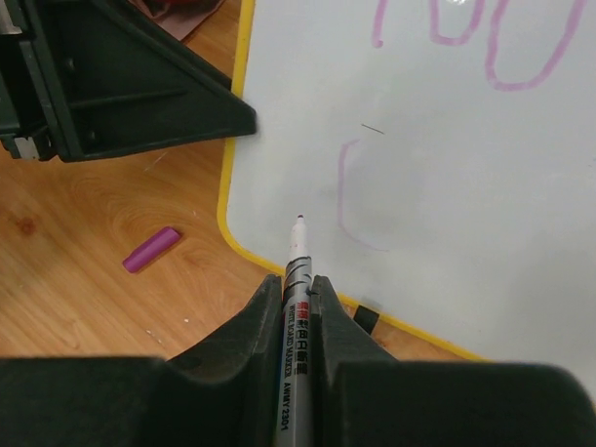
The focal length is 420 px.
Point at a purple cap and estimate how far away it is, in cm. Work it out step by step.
Pixel: (167, 236)
Endpoints: (126, 268), (175, 230)
Size in the image = sqrt((175 - 126)^2 + (268 - 230)^2) = 62 px
Real size ≈ 4.1 cm
Distance = focal length * real size / size in the image = 420 * 4.1 / 62 = 27.8 cm
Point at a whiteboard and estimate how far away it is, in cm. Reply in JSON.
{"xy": [492, 143], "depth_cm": 17.3}
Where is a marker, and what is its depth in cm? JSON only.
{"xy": [294, 420], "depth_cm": 8.6}
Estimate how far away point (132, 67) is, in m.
0.177
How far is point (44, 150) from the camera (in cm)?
16.7
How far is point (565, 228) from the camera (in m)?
0.181
